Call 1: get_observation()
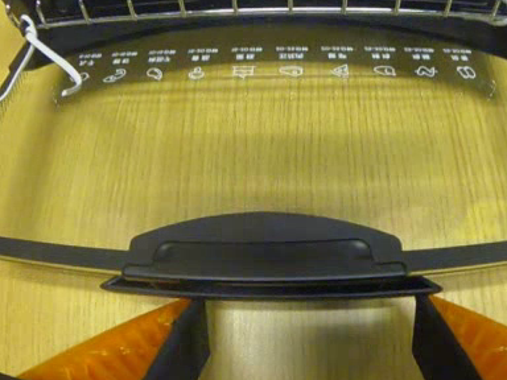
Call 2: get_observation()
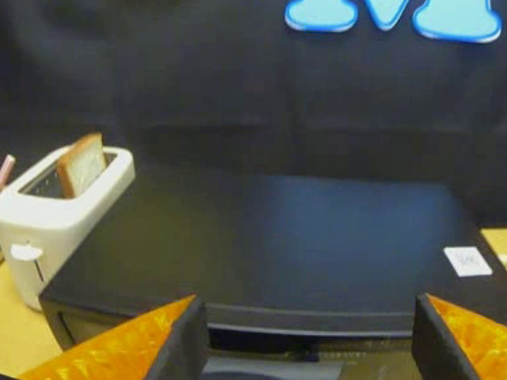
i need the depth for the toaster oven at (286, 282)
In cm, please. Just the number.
28.4
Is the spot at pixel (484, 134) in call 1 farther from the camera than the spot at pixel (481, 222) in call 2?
no
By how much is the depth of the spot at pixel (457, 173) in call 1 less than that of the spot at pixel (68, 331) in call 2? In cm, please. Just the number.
8.7
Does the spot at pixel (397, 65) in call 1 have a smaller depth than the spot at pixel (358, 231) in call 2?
yes
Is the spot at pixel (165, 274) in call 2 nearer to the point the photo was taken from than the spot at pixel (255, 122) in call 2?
yes
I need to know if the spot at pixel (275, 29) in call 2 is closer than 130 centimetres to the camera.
yes
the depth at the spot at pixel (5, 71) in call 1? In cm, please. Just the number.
23.7
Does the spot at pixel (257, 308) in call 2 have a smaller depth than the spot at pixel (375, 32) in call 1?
no
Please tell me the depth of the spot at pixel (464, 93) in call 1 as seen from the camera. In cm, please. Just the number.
19.6
